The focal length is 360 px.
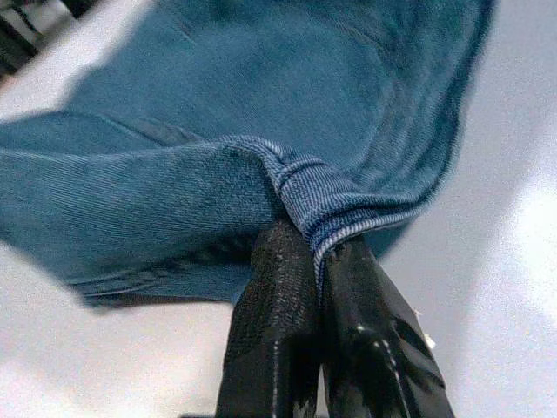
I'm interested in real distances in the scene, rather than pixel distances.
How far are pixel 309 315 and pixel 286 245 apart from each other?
0.015 m

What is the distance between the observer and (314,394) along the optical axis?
0.216 feet

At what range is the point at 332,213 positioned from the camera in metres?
0.079

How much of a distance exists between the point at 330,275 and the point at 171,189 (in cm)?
6.8

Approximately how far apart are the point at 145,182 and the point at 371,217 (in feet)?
0.244

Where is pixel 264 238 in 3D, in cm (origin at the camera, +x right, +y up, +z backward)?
(-0.3, -0.7, -7.7)

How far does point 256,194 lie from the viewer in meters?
0.108

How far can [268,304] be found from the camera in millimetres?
62

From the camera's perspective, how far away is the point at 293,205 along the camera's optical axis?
0.085 meters

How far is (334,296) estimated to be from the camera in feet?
0.205

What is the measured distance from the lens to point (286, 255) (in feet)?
0.224

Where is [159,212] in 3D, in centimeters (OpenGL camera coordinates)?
(-4.1, -0.1, -11.9)

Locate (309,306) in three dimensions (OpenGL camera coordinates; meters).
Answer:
(0.005, -0.018, -0.063)

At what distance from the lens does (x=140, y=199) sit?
4.64 inches

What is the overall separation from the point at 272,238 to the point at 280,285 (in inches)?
0.50

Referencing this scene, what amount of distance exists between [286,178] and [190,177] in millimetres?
36

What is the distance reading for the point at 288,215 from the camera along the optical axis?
0.302 feet

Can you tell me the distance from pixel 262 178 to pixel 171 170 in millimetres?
31
